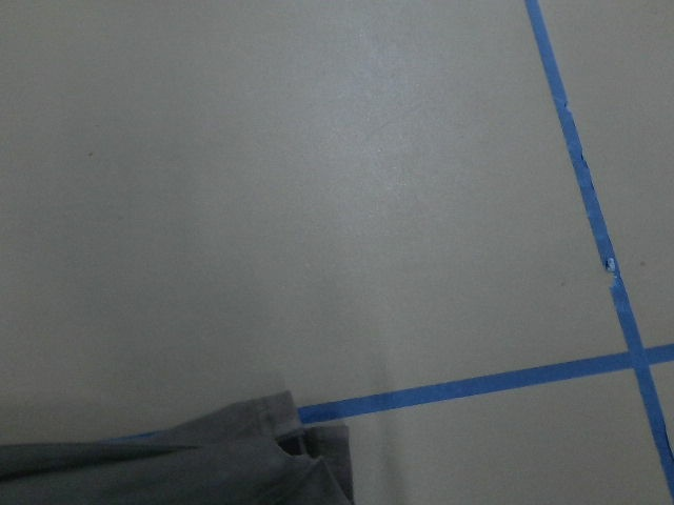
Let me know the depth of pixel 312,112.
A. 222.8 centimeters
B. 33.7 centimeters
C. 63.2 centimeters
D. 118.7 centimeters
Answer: B
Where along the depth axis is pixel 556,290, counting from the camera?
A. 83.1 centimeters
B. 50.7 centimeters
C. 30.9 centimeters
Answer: C
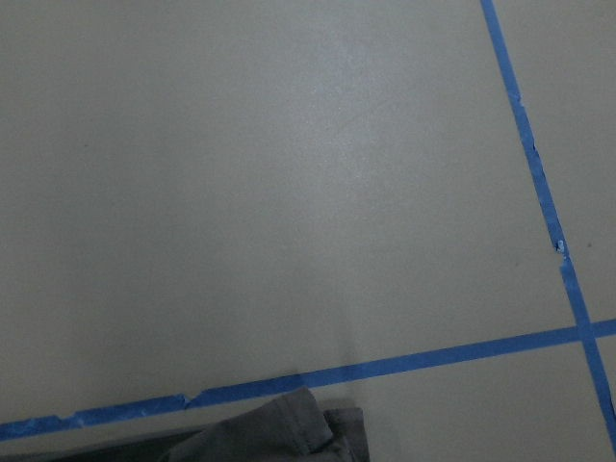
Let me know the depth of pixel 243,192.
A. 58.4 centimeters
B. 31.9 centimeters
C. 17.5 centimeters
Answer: B
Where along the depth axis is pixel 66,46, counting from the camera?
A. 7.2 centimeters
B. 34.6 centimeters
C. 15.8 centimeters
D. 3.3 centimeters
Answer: B
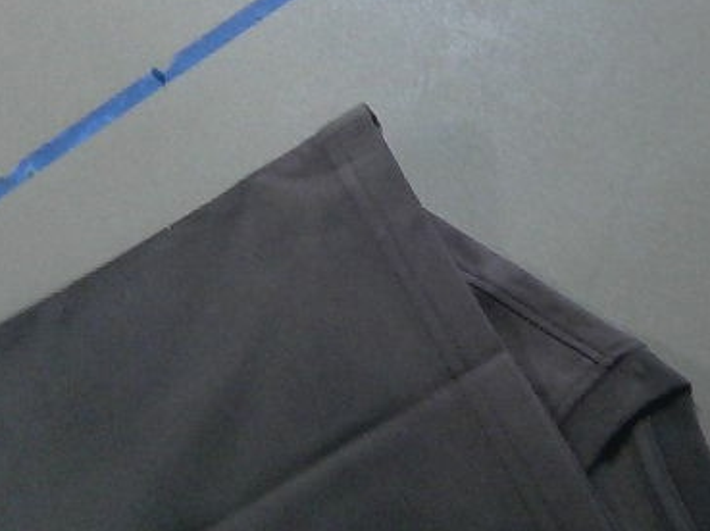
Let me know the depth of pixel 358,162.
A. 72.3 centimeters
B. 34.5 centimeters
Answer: B
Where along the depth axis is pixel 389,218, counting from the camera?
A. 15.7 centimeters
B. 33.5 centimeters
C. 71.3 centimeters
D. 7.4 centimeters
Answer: B
